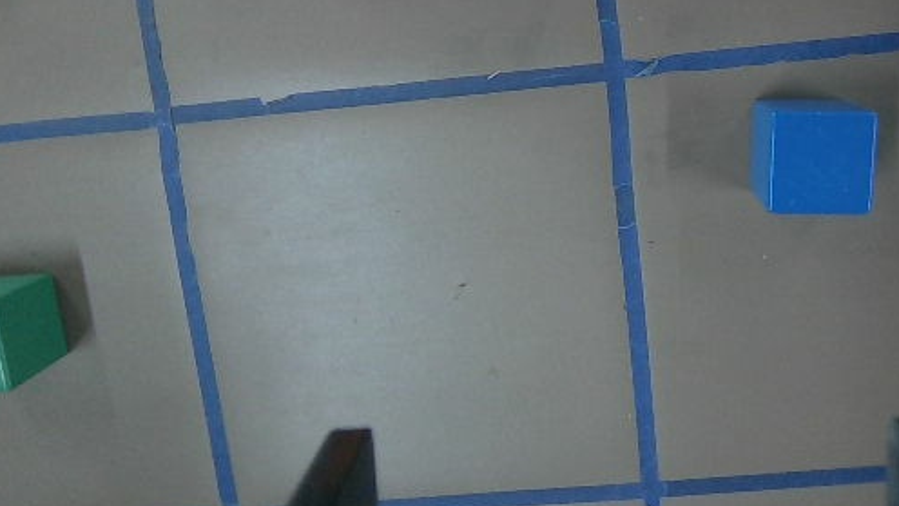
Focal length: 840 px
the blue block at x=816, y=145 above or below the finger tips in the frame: above
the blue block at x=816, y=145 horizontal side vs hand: right
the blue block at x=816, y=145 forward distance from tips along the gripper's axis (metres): 0.238
